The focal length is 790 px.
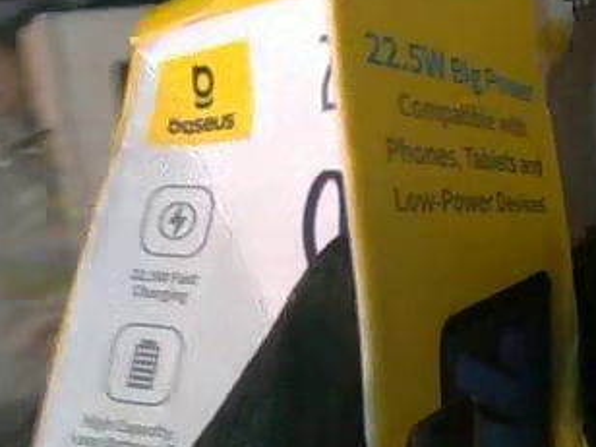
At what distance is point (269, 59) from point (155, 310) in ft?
0.139

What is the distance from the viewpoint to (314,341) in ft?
0.221

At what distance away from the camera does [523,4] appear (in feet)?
0.279

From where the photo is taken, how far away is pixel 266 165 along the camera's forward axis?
12.3cm

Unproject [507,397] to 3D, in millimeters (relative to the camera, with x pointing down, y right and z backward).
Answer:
(15, 18, -68)

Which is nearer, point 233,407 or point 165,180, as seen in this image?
point 233,407

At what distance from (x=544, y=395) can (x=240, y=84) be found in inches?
2.91

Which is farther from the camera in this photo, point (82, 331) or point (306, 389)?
point (82, 331)

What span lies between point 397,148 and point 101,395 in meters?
0.077

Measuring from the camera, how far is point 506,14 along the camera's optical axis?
0.270ft

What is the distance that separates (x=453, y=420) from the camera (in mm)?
65

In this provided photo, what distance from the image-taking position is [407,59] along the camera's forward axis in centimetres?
7.1

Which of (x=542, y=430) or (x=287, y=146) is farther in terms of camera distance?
(x=287, y=146)

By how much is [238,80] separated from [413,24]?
5.7 cm

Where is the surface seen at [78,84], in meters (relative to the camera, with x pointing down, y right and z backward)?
(-0.161, -0.248, -0.954)

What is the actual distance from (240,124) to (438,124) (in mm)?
58

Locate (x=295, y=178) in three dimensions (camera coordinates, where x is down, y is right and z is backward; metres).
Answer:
(-0.007, 0.000, -0.120)

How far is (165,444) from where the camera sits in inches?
4.82

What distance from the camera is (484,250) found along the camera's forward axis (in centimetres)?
7.1

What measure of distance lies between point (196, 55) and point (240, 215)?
27 millimetres

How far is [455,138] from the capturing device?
0.073 m
